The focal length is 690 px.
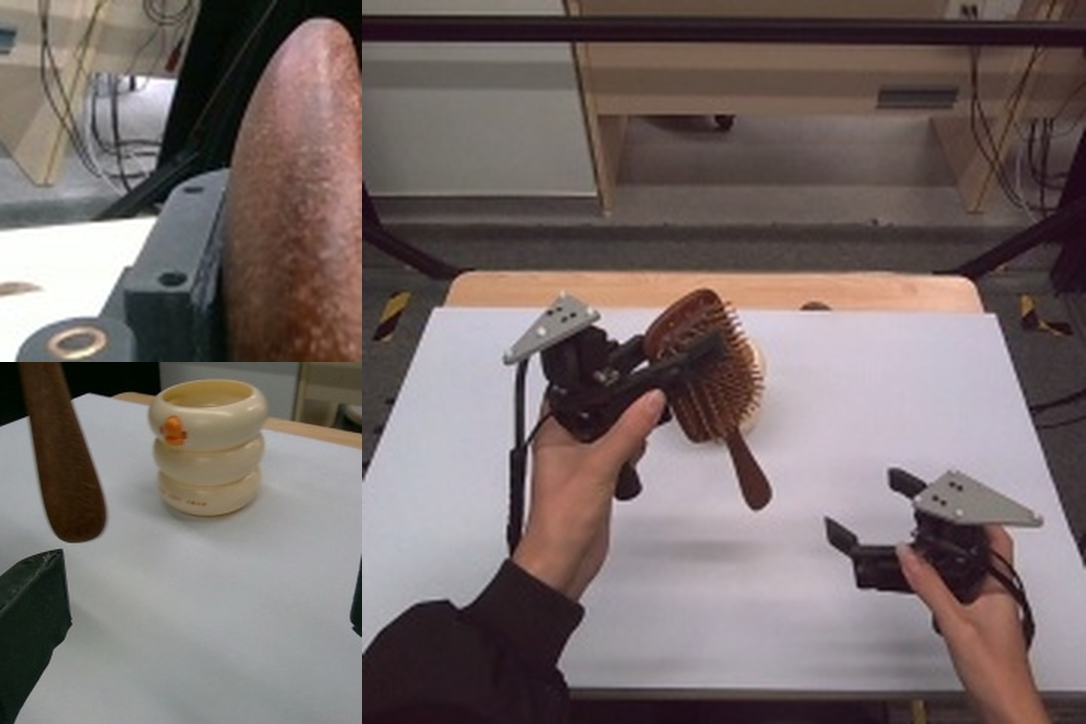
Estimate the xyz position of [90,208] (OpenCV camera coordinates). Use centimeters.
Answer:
(-21.9, 6.9, 181.2)

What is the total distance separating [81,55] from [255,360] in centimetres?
164.6

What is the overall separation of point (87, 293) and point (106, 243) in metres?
0.090

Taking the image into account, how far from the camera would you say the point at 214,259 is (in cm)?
9.4

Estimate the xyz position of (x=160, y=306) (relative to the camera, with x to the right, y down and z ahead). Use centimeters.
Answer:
(-0.2, 1.5, 8.2)

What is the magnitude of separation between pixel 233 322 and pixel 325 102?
0.029 meters

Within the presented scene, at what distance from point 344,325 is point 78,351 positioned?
2.9 cm

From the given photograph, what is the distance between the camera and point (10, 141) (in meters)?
1.912

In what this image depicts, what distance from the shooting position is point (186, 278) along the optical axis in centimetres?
8.6

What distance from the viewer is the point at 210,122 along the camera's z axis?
1539 millimetres

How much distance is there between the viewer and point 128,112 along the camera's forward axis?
7.273 feet

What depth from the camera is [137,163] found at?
81.00 inches

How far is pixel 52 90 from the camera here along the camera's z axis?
1698 millimetres

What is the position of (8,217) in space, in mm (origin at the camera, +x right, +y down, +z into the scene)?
(-385, 84, 1669)

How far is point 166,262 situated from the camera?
0.089m

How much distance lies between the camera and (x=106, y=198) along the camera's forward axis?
73.85 inches
